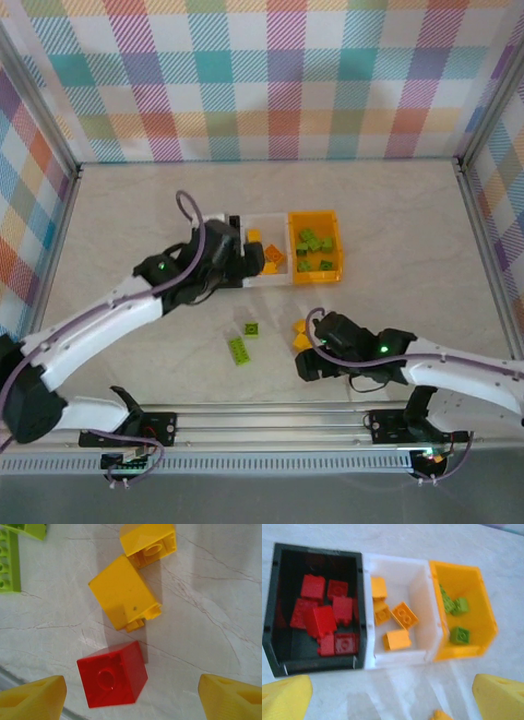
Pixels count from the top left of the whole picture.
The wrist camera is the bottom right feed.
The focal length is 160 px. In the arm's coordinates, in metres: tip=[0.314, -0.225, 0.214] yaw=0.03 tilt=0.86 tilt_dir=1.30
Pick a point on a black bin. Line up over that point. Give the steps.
Black bin: pixel (278, 647)
Where the gripper would land: (353, 681)
Offset right in the picture ~ -0.104 m
Offset up in the picture ~ 0.042 m
Picture right, in the arm's axes = (cos(yaw), sin(yaw)) = (cos(0.03), sin(0.03)) = (1.000, 0.030)
Picture up, in the arm's axes = (-sin(yaw), cos(yaw)) = (-0.030, 1.000)
Move = offset right * picture right + offset up * picture up = -0.104 * (1.000, 0.030) + 0.042 * (-0.030, 1.000) = (-0.105, 0.039) m
New position = tip + move = (0.314, -0.225) + (-0.105, 0.039) = (0.209, -0.186) m
Length of the move = sqrt((-0.105)**2 + 0.039**2) = 0.112 m
Already lined up (within 0.02 m)? 0.112 >= 0.02, so no
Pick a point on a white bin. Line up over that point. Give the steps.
White bin: pixel (397, 656)
Where the gripper would land: (353, 681)
Offset right in the picture ~ 0.061 m
Offset up in the picture ~ 0.039 m
Picture right, in the arm's axes = (cos(yaw), sin(yaw)) = (cos(0.03), sin(0.03)) = (1.000, 0.030)
Picture up, in the arm's axes = (-sin(yaw), cos(yaw)) = (-0.030, 1.000)
Move = offset right * picture right + offset up * picture up = 0.061 * (1.000, 0.030) + 0.039 * (-0.030, 1.000) = (0.060, 0.041) m
New position = tip + move = (0.314, -0.225) + (0.060, 0.041) = (0.374, -0.184) m
Length of the move = sqrt(0.060**2 + 0.041**2) = 0.073 m
Already lined up (within 0.02 m)? 0.073 >= 0.02, so no
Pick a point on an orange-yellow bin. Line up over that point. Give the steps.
Orange-yellow bin: pixel (466, 647)
Where the gripper would land: (353, 681)
Offset right in the picture ~ 0.200 m
Offset up in the picture ~ 0.061 m
Picture right, in the arm's axes = (cos(yaw), sin(yaw)) = (cos(0.03), sin(0.03)) = (1.000, 0.030)
Picture up, in the arm's axes = (-sin(yaw), cos(yaw)) = (-0.030, 1.000)
Move = offset right * picture right + offset up * picture up = 0.200 * (1.000, 0.030) + 0.061 * (-0.030, 1.000) = (0.198, 0.067) m
New position = tip + move = (0.314, -0.225) + (0.198, 0.067) = (0.512, -0.158) m
Length of the move = sqrt(0.198**2 + 0.067**2) = 0.209 m
Already lined up (within 0.02 m)? 0.209 >= 0.02, so no
